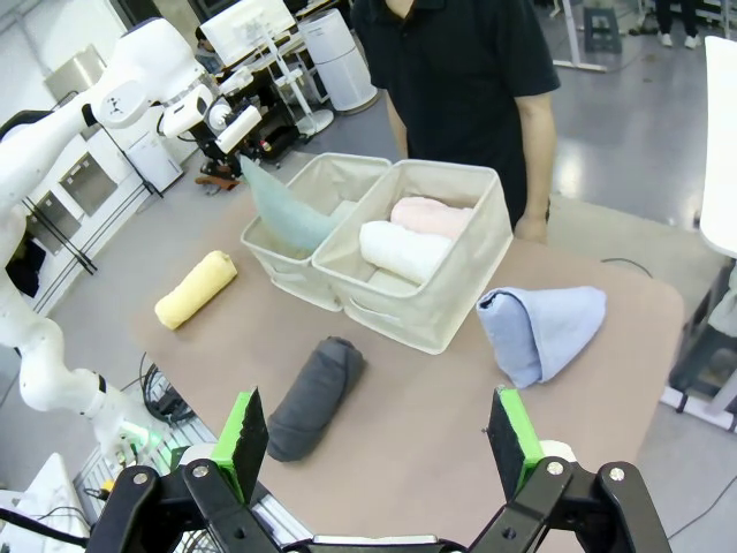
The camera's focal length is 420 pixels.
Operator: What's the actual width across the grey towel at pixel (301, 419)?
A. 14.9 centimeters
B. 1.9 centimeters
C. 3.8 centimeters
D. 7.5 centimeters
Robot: D
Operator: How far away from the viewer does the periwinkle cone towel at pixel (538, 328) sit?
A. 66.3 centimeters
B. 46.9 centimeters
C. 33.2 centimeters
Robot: B
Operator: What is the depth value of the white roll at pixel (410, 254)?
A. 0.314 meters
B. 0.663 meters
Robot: B
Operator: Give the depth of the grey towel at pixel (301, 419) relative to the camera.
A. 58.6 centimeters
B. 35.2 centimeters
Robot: A
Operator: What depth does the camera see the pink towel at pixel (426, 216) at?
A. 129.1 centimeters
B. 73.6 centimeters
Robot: B
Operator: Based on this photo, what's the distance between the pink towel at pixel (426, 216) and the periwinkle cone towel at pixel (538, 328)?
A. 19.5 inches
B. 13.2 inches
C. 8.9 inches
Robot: B
